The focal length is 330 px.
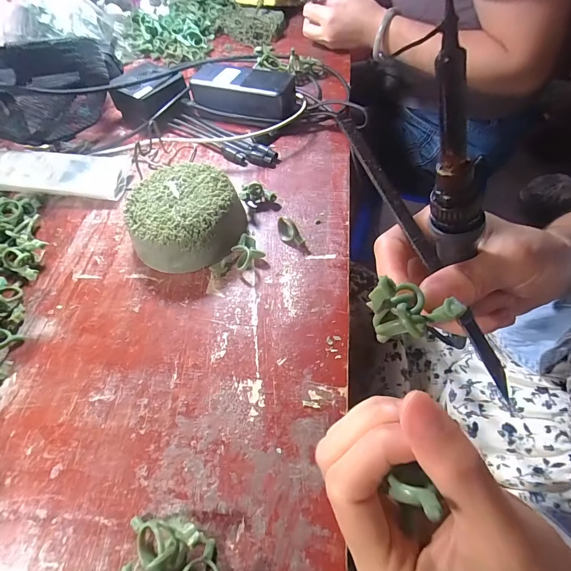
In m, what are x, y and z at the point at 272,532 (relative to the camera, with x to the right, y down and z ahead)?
(-0.008, 0.143, 0.209)

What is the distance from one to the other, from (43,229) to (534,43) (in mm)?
629

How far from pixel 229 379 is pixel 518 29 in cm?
53.9

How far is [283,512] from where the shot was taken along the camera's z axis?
0.698ft

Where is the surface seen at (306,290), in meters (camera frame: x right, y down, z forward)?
(0.018, 0.002, 0.293)

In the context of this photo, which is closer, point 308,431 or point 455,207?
point 455,207

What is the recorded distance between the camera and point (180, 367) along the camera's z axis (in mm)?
264

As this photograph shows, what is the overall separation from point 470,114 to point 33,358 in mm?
723

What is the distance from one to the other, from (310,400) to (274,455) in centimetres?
4.2

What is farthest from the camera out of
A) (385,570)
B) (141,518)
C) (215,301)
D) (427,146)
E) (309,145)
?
(427,146)

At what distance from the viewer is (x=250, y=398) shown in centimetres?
24.9

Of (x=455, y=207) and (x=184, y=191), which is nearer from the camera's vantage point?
(x=455, y=207)

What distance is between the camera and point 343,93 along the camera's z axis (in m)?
0.46

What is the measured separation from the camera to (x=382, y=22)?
0.46 metres

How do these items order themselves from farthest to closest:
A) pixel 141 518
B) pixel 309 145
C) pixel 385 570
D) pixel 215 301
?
1. pixel 309 145
2. pixel 215 301
3. pixel 141 518
4. pixel 385 570

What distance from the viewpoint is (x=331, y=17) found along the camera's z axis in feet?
1.55

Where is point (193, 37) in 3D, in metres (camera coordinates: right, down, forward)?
(-0.151, -0.410, 0.516)

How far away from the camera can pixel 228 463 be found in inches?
8.97

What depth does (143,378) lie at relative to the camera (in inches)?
10.30

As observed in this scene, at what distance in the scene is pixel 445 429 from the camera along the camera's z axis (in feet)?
0.38

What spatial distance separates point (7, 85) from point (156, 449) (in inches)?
13.93

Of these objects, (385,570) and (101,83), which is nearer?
(385,570)

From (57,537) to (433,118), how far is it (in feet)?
2.42
